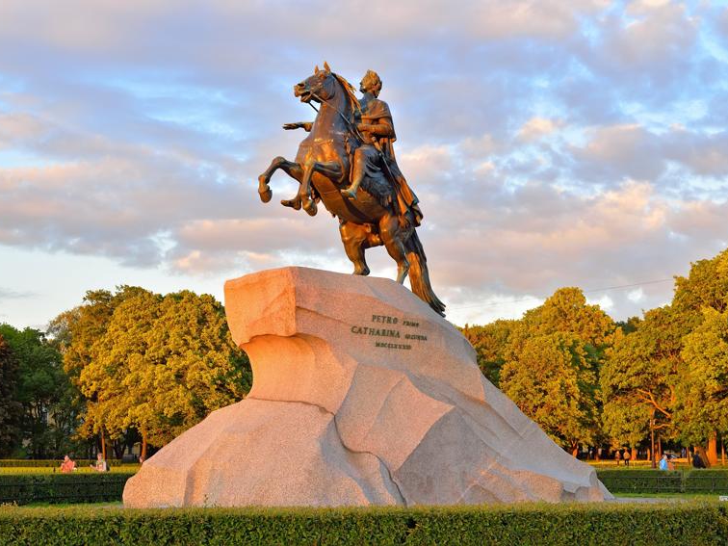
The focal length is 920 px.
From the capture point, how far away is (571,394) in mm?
54403

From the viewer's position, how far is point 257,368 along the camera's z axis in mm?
15023

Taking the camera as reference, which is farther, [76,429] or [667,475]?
[76,429]

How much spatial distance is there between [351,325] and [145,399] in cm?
3713

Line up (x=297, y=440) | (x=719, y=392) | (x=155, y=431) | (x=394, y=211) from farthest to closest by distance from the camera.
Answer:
(x=155, y=431) > (x=719, y=392) > (x=394, y=211) > (x=297, y=440)

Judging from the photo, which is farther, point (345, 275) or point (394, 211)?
point (394, 211)

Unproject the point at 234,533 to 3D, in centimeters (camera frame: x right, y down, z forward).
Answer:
(-137, 276, 977)

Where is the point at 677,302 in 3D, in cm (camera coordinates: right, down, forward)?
(1471, 140, 4359)

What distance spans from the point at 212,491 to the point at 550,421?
144 ft

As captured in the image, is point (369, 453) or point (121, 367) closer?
point (369, 453)

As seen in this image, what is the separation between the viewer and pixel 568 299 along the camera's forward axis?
6465 cm

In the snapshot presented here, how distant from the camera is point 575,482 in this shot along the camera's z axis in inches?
604

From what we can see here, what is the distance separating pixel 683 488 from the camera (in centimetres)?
3152

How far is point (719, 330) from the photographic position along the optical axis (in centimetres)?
3897

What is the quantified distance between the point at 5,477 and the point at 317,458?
40.1 ft

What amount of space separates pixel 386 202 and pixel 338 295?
3.32 meters

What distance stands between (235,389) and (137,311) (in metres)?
8.11

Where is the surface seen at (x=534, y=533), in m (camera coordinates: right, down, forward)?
(1.94, 2.97, 10.55)

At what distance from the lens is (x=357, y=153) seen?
629 inches

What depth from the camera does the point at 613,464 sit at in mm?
60589

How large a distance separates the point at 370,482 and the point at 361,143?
6.25 metres

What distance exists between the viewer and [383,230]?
676 inches

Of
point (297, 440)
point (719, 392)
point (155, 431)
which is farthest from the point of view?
point (155, 431)
